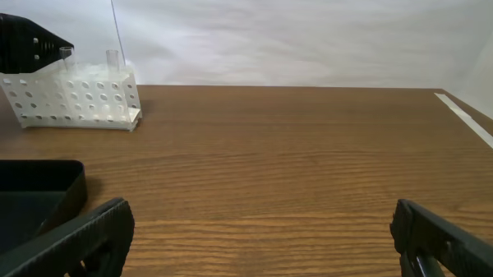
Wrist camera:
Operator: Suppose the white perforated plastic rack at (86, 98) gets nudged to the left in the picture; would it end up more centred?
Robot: no
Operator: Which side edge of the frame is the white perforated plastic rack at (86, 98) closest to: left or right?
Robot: left
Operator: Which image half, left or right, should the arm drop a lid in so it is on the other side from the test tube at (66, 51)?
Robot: right
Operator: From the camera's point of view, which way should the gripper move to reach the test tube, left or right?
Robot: left
